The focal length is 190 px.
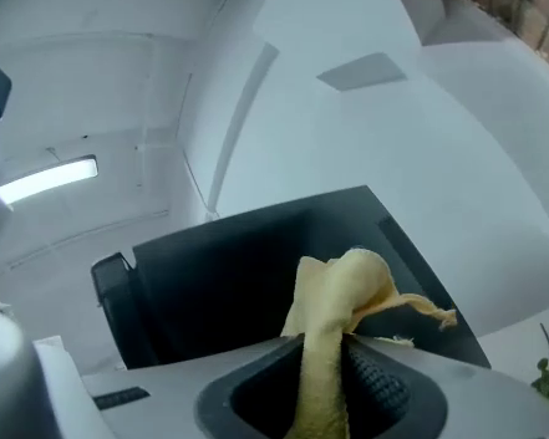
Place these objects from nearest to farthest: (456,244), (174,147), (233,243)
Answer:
(233,243), (456,244), (174,147)

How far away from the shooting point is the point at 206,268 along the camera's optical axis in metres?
0.157

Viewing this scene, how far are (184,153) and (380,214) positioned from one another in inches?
79.35

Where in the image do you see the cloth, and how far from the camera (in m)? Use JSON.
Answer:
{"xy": [324, 357], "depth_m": 0.084}

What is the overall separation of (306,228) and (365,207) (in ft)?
0.404

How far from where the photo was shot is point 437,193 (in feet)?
1.242

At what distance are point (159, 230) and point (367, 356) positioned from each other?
3.952 metres

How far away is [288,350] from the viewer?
3.19 inches

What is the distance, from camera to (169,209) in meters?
2.936

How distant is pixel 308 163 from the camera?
0.748m

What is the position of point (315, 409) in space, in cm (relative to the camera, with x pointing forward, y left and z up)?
(7.4, -1.6, -10.8)

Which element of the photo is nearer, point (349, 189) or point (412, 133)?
point (349, 189)

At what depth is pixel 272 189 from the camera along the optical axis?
96.0 centimetres

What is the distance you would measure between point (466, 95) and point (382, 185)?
333 mm

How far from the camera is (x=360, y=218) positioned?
9.82 inches

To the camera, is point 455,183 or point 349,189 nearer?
point 349,189

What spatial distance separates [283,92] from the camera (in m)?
0.799

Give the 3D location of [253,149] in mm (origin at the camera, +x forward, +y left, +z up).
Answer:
(1038, 122, 377)
